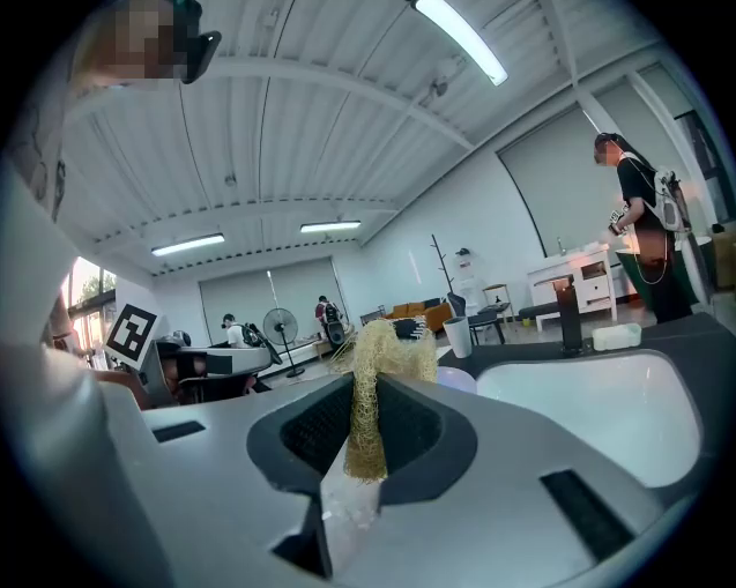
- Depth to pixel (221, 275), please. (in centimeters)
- 320.1 cm
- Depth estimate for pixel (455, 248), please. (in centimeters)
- 278.9 cm
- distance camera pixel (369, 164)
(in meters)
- 2.128 m
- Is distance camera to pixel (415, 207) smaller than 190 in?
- Yes
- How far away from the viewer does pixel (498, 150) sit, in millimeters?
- 1761 mm
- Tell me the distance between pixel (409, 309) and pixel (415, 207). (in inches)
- 85.8 in
